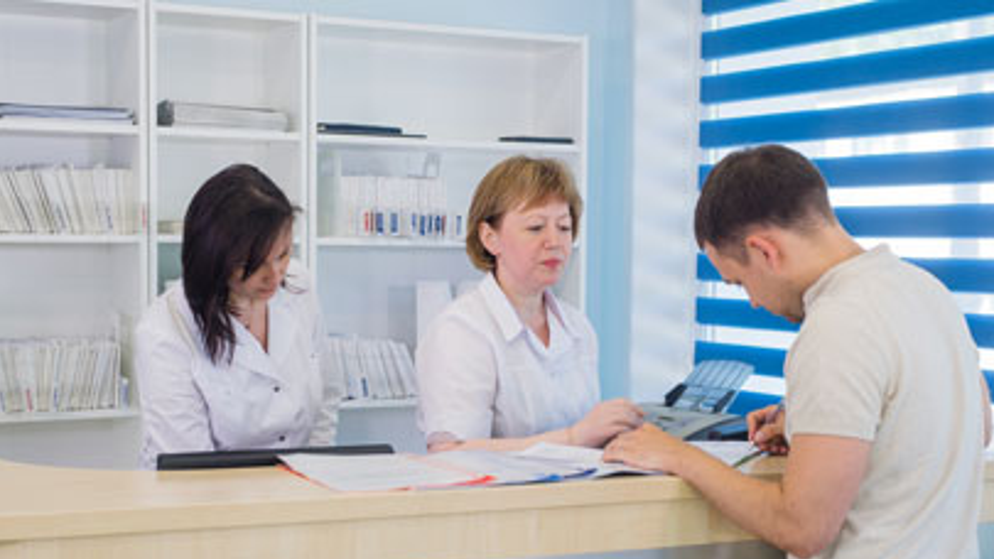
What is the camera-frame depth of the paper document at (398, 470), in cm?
199.2
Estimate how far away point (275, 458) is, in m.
2.076
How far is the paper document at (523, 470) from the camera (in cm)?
205.9
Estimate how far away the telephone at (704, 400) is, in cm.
253.3
